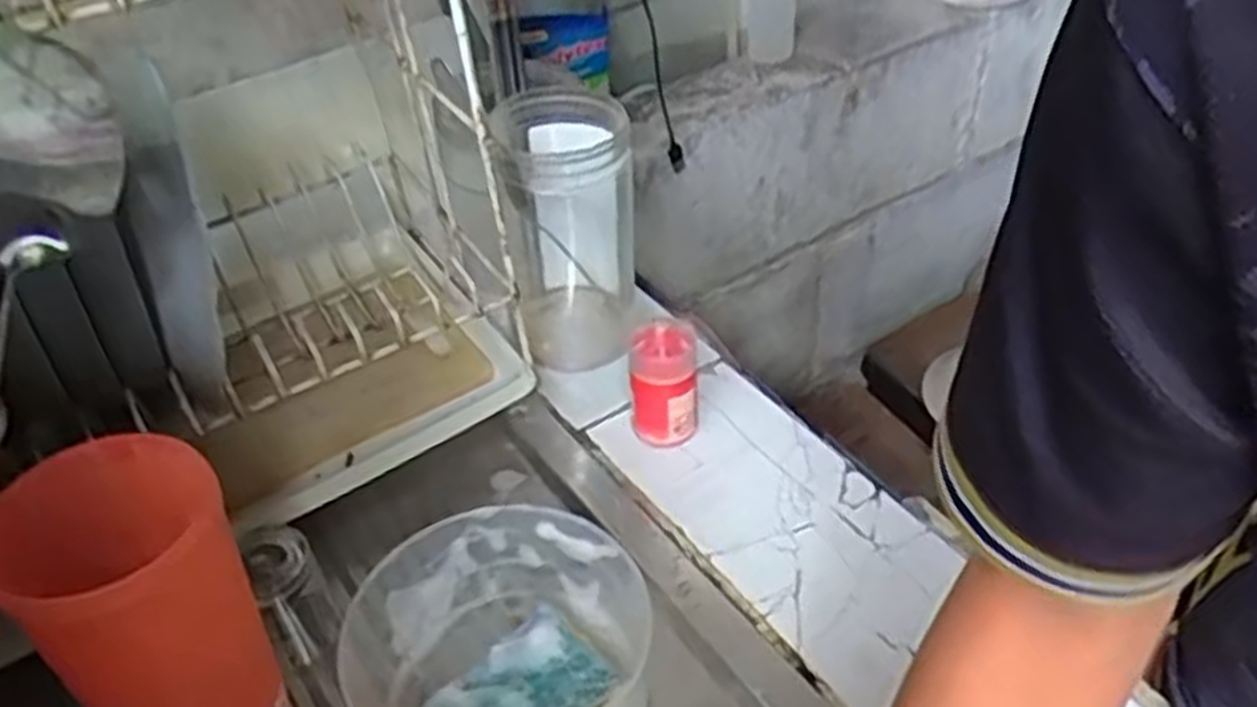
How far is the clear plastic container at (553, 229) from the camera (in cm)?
67.8
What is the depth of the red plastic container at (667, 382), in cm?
62.1
